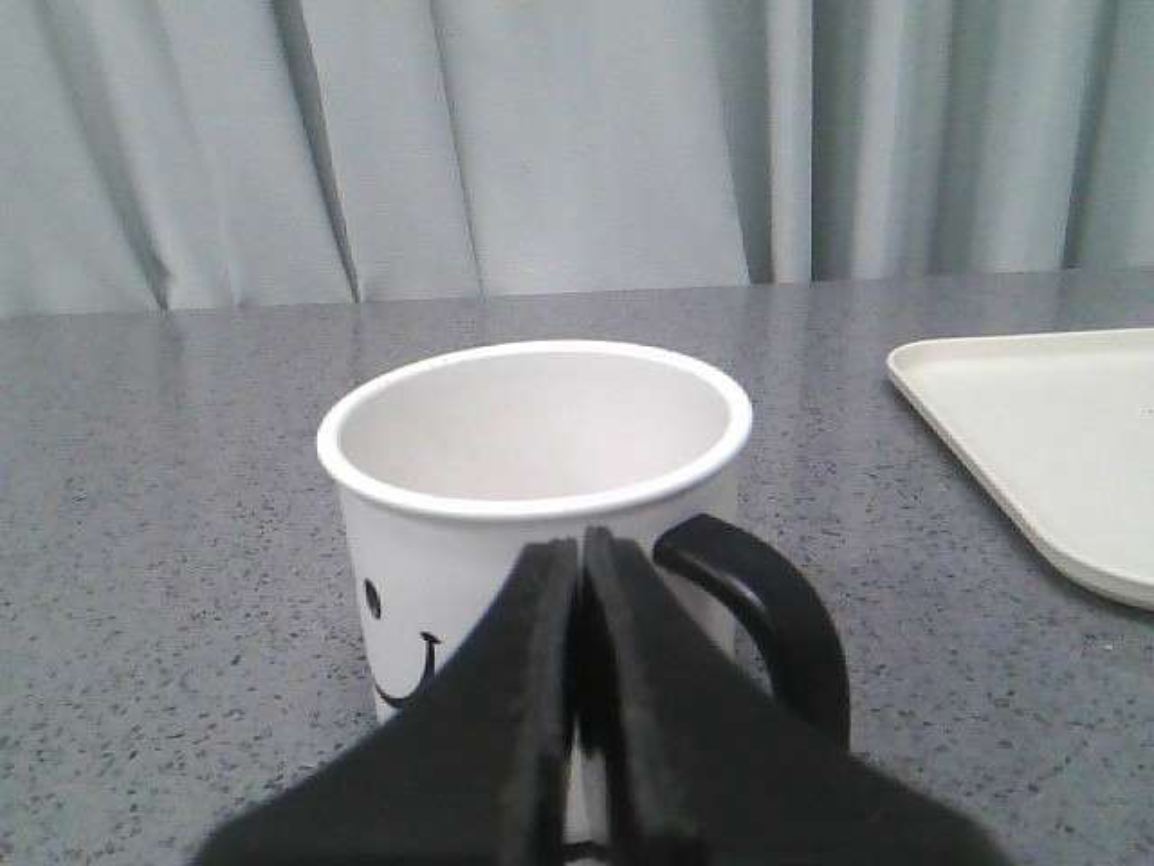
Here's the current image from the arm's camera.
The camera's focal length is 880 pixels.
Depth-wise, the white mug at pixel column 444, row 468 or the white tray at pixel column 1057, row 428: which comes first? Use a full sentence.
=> Between the white mug at pixel column 444, row 468 and the white tray at pixel column 1057, row 428, the one that comes first in depth is the white mug.
